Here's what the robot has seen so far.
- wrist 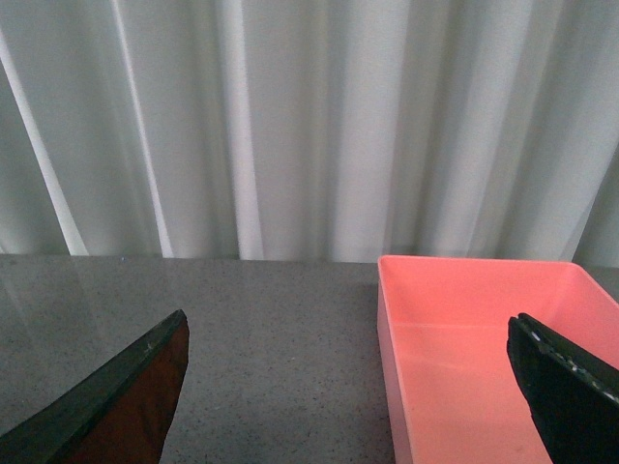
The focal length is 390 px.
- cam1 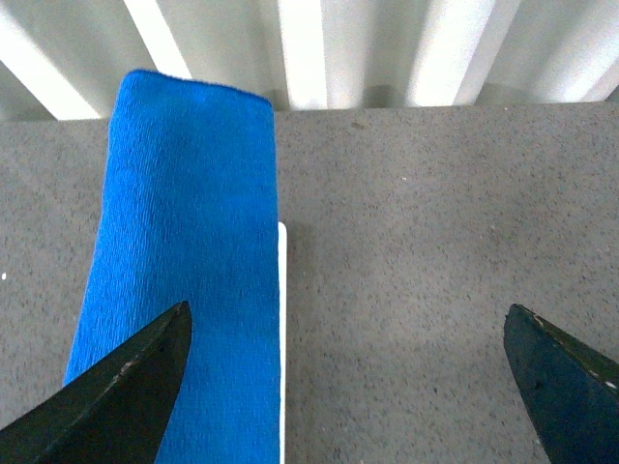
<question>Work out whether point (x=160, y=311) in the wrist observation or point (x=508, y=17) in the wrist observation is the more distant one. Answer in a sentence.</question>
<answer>Point (x=160, y=311) in the wrist observation is further.</answer>
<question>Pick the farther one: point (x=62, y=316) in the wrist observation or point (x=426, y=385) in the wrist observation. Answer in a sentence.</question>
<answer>It would be point (x=62, y=316) in the wrist observation.</answer>
